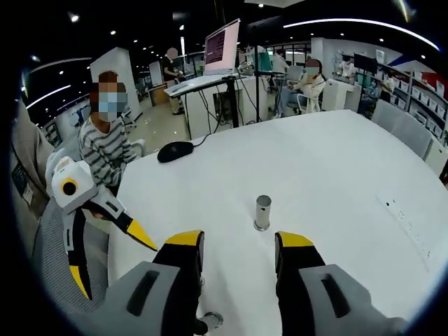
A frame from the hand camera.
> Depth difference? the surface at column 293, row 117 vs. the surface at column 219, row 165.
about 7.9 in
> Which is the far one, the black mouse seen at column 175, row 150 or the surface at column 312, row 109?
the surface at column 312, row 109
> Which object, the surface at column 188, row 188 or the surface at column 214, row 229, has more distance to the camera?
the surface at column 188, row 188
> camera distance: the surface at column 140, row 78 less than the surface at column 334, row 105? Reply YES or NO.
NO
